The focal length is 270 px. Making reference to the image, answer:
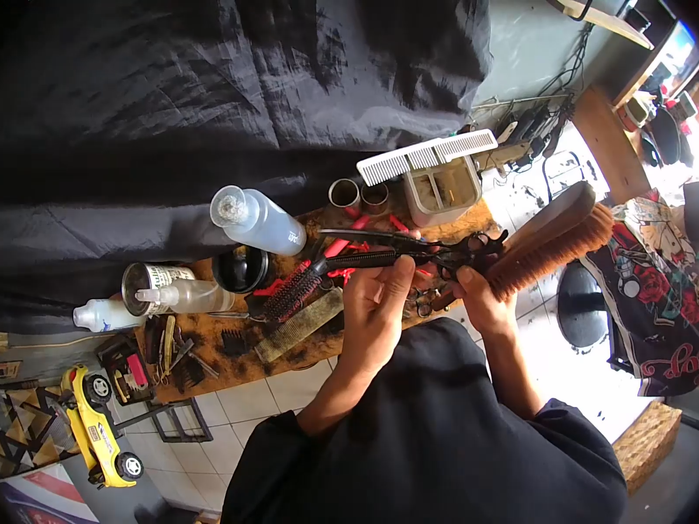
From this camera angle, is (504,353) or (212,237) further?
(212,237)

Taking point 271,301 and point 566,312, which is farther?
point 566,312

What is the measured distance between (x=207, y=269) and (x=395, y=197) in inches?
14.35

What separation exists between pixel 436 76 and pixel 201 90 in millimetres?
235

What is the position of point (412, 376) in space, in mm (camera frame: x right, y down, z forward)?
(82, 147, 317)

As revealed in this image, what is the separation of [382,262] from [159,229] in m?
0.266

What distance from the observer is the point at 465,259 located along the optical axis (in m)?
0.228

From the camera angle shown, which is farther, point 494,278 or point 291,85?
point 494,278

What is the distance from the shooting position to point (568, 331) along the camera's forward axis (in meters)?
1.094

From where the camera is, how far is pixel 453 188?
40.9 cm

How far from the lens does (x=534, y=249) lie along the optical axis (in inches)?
6.86

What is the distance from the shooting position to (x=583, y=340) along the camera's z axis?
1085 millimetres

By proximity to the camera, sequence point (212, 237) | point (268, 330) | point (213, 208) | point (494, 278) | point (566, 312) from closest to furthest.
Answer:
point (494, 278) < point (213, 208) < point (212, 237) < point (268, 330) < point (566, 312)

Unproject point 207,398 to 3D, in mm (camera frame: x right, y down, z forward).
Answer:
(-895, 854, 1353)

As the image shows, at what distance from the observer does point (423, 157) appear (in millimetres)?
323

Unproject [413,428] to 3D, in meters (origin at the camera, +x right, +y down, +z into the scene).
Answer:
(0.063, 0.162, 0.220)

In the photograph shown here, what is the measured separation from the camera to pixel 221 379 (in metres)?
0.428

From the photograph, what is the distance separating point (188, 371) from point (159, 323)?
0.113m

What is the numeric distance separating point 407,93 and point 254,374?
1.576ft

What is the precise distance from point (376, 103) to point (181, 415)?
6.628 ft

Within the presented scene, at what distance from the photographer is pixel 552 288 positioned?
115.8 cm

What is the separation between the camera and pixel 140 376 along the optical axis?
0.752 m

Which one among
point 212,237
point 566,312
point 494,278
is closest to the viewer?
point 494,278
